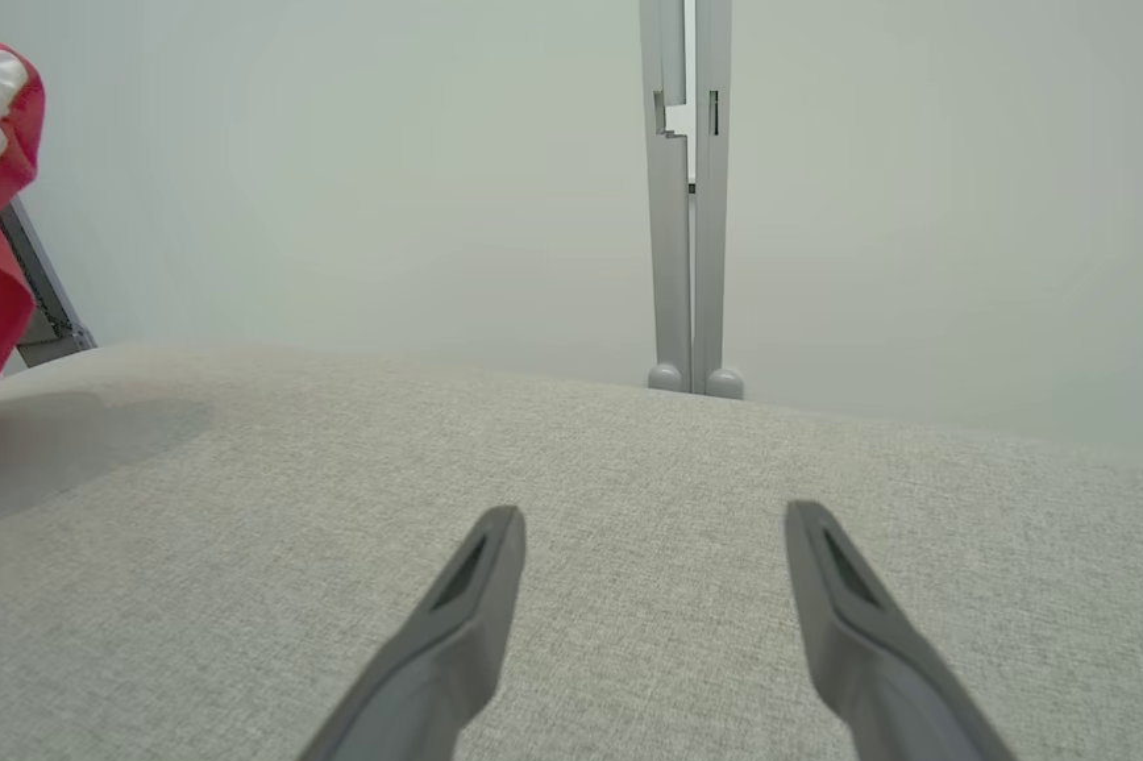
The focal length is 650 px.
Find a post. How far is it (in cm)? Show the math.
Position in the image: (682, 199)
Edge pixels: (649, 200), (726, 198)
Span in the image = sqrt((726 - 649)**2 + (200 - 198)**2) = 77 px
Real span ~ 7.6 cm
Distance from the camera = focal length * real span / span in the image = 650 * 7.6 / 77 = 64.2 cm
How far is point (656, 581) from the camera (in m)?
0.235
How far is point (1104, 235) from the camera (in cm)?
52.2
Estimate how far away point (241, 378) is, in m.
0.436
